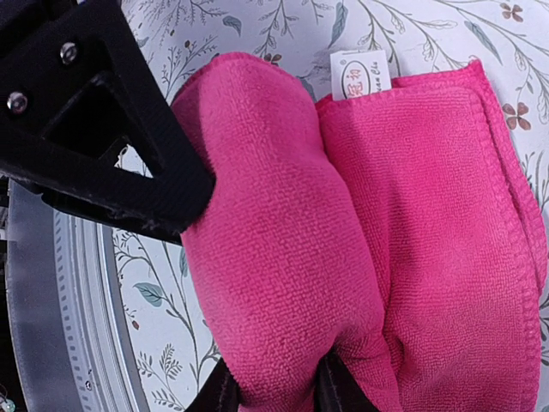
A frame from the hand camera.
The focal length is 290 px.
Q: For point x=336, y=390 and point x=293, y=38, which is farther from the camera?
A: Point x=293, y=38 is farther.
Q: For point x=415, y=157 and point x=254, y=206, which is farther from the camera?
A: Point x=415, y=157 is farther.
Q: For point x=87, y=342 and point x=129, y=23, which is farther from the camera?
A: Point x=129, y=23 is farther.
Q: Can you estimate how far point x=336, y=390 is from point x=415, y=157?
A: Estimated: 3.3 in.
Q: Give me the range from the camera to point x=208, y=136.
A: It's roughly 3.1 in from the lens.
